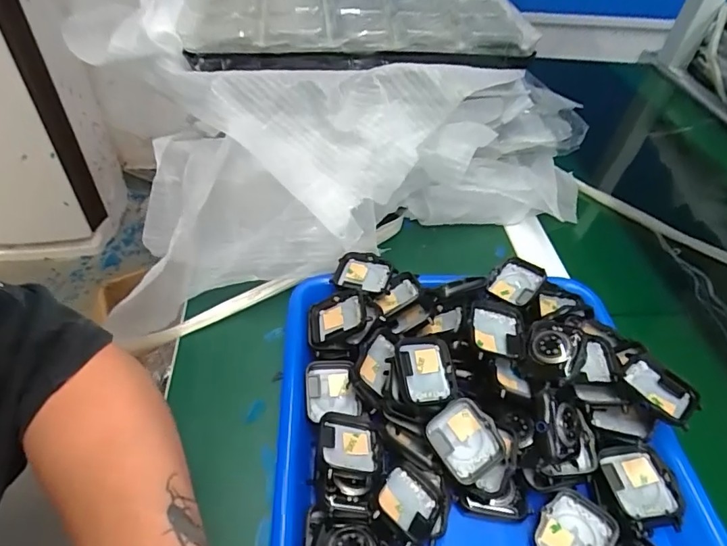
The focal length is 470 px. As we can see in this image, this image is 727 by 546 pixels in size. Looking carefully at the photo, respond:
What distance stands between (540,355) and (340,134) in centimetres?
21.7

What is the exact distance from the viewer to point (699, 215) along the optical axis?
74.5 centimetres

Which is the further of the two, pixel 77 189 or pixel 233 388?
pixel 77 189

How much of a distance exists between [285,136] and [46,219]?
4.057 ft

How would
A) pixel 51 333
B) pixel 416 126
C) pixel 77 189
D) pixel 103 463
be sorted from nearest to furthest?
pixel 103 463 < pixel 51 333 < pixel 416 126 < pixel 77 189

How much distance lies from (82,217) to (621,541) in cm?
145.5

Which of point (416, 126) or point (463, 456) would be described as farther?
point (416, 126)

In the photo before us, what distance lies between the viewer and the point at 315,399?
0.311m

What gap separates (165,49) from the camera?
378 millimetres

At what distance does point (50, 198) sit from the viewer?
4.132 feet

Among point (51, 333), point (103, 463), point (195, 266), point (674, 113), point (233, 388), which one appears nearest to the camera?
point (103, 463)

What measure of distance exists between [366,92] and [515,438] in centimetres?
27.2

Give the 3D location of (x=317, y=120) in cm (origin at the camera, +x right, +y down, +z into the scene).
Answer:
(-3.7, -12.1, 36.9)

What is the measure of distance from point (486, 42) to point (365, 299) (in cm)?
23.0

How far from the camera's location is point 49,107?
1130 millimetres

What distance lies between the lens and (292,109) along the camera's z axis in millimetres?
368

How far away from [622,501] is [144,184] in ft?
5.520

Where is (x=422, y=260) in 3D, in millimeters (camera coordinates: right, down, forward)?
(57, -12, 447)

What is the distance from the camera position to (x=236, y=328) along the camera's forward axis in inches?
14.58

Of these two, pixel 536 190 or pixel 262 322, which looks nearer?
pixel 262 322

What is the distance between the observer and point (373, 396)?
301 mm

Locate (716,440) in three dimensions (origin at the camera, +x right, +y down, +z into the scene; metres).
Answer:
(0.635, 0.301, 0.837)

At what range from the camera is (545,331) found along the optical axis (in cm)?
31.2
